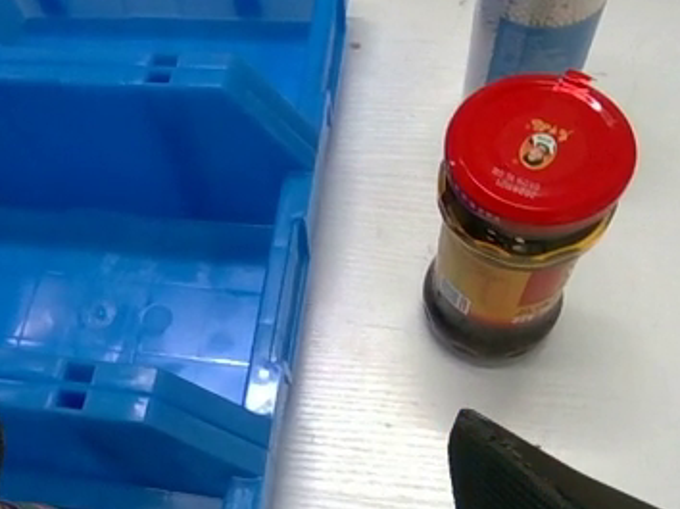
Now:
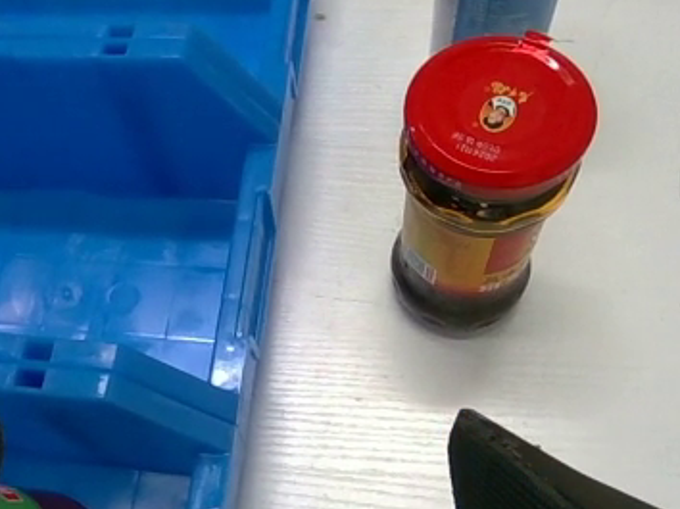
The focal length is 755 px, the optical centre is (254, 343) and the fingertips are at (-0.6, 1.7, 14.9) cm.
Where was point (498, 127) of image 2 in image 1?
[538, 165]
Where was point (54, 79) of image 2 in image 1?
[97, 105]
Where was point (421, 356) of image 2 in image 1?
[452, 384]
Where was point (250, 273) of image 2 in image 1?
[285, 299]
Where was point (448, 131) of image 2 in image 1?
[488, 166]
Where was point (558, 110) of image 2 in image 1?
[598, 149]
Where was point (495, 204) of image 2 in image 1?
[533, 240]
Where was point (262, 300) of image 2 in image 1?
[295, 325]
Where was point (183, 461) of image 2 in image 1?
[216, 484]
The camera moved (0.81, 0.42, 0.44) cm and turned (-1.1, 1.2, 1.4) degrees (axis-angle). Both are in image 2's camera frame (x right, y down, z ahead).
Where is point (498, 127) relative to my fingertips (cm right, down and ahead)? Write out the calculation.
In image 1: (538, 165)
Lens distortion: small
Corrected for the turn = (538, 165) rotated by (1.1, -1.2, -1.4) degrees = (517, 144)
Disparity in x = 517 - 498 = 19 px
Pixels from centre = 517 - 254 = 263 px
Depth = (focal length · move right - pixels from centre · move ahead) / disparity = (755 · 0.81 - 263 · 0.44) / 19 = (611.55 - 115.72) / 19 = 495.83 / 19 = 26.1 cm
Right of the camera = (x - centre x) · depth / focal length = (498 - 254) · 26.1 / 755 = 8.4 cm
Down from the camera = (y - centre y) · depth / focal length = (127 - 343) · 26.1 / 755 = -7.5 cm
Offset = (right, down, depth) - fingertips = (8.4, -7.5, 26.1) - (-0.6, 1.7, 14.9) = (9.0, -9.2, 11.2) cm
Is that point where the fingertips would close? no
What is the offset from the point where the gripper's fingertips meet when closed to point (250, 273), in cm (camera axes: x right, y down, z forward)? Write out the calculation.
In image 1: (285, 299)
Lens distortion: small
Corrected for the turn = (285, 299) rotated by (1.1, -1.2, -1.4) degrees = (268, 284)
Disparity in x = 268 - 250 = 18 px
Pixels from centre = 268 - 254 = 14 px
Depth = (focal length · move right - pixels from centre · move ahead) / disparity = (755 · 0.81 - 14 · 0.44) / 18 = (611.55 - 6.16) / 18 = 605.39 / 18 = 33.6 cm
Right of the camera = (x - centre x) · depth / focal length = (250 - 254) · 33.6 / 755 = -0.2 cm
Down from the camera = (y - centre y) · depth / focal length = (273 - 343) · 33.6 / 755 = -3.1 cm
Offset = (right, down, depth) - fingertips = (-0.2, -3.1, 33.6) - (-0.6, 1.7, 14.9) = (0.4, -4.8, 18.7) cm
Is that point where the fingertips would close? no
